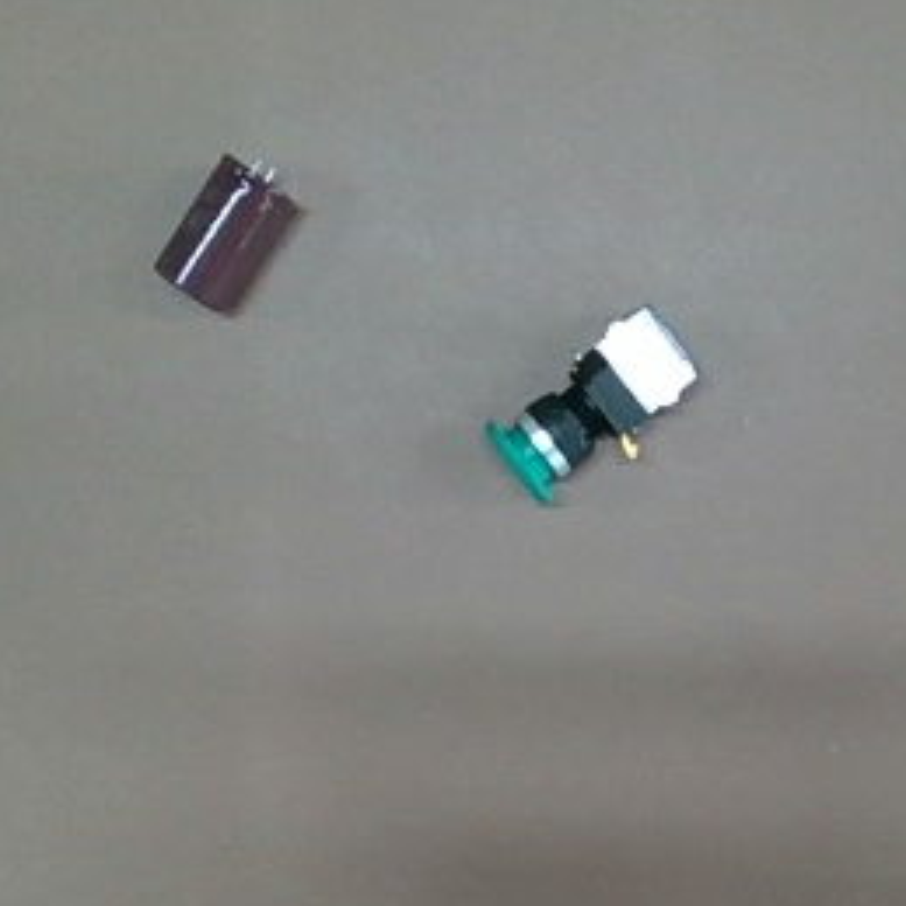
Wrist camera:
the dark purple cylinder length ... 5.3 cm.
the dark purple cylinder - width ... 3.2 cm.
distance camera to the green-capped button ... 50.7 cm.
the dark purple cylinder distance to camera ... 49.7 cm.
